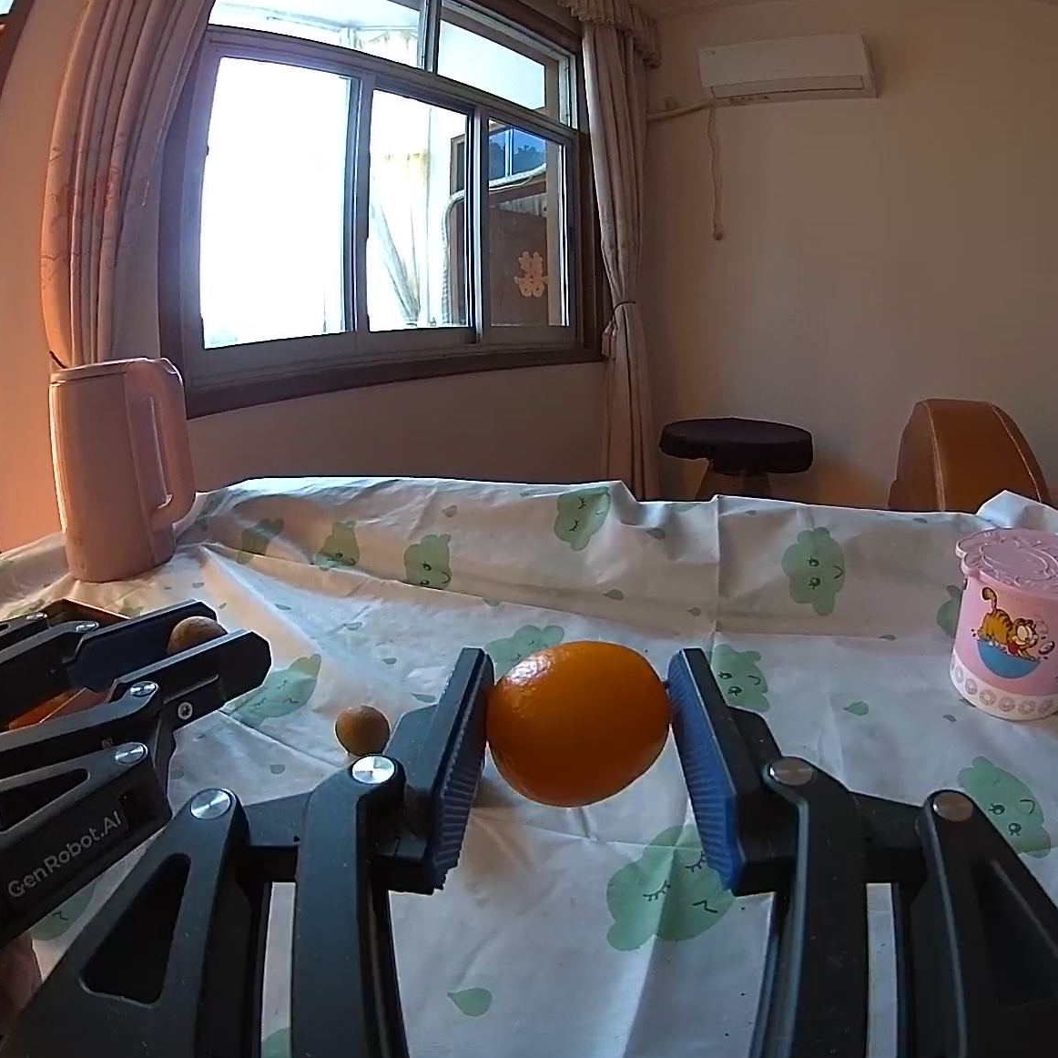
Which half of the photo would a careless crop have to discard to lose the brown fruit near [192, 631], left or right?
=> left
Which of the orange near [577, 720] or the brown fruit near [192, 631] would a right-to-left scan of the image pass over first?
=> the orange
Suppose someone insists the brown fruit near [192, 631] is not farther from the camera than the pink lidded cup. Are they wrong or right?
=> right
If the pink lidded cup is tapped gently on its right side as the camera sees it, so it shifts a bit, are the orange near [577, 720] and the pink lidded cup closer together or further apart afterwards?
=> closer together
